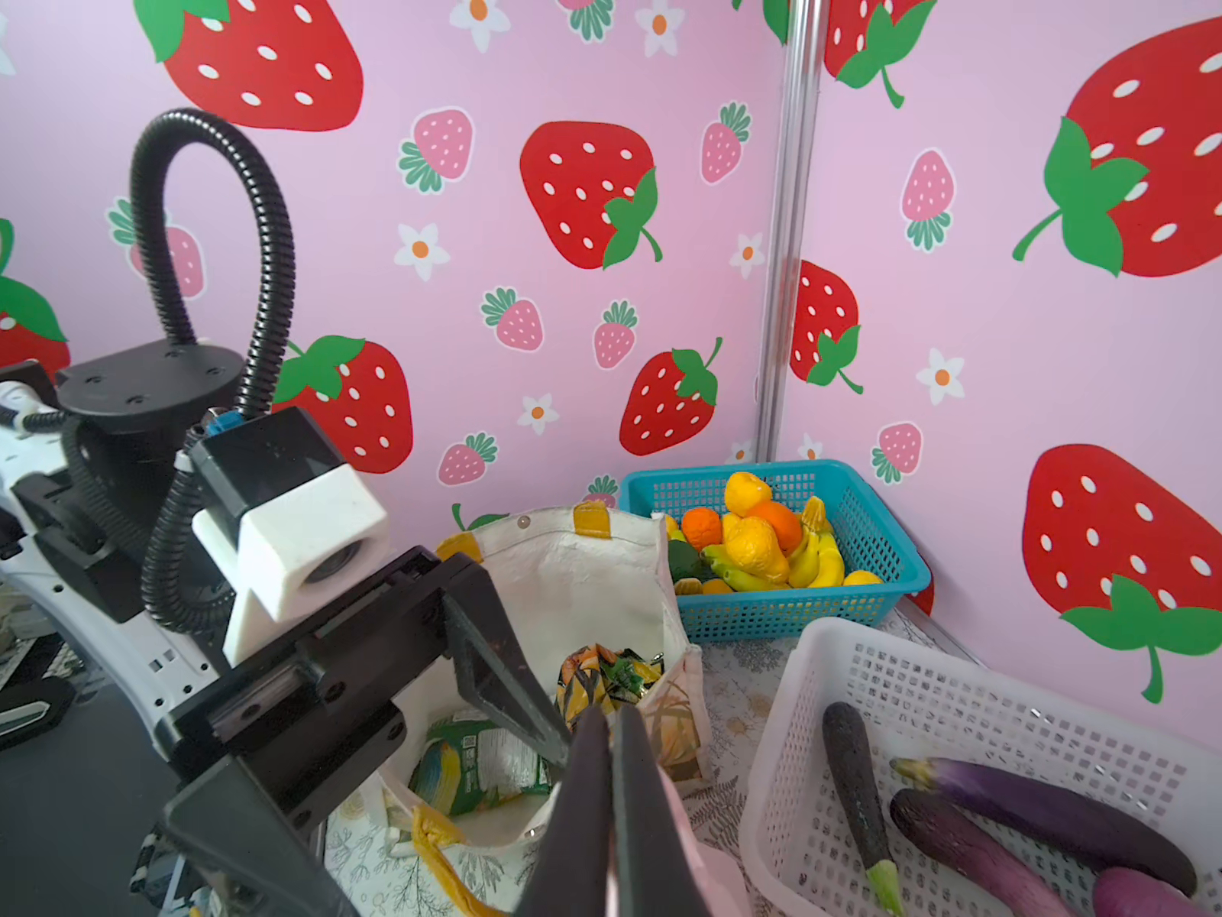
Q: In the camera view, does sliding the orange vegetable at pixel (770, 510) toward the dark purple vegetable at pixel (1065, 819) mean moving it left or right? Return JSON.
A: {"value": "right"}
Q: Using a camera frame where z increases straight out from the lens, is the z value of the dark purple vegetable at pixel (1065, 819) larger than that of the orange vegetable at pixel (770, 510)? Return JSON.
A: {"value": "no"}
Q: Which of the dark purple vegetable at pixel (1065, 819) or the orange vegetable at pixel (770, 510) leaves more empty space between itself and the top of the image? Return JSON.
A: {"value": "the dark purple vegetable"}
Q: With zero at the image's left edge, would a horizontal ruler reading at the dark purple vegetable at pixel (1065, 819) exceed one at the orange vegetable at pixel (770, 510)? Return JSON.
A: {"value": "yes"}
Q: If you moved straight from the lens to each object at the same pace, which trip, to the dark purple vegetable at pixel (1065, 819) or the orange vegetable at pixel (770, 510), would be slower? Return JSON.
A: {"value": "the orange vegetable"}
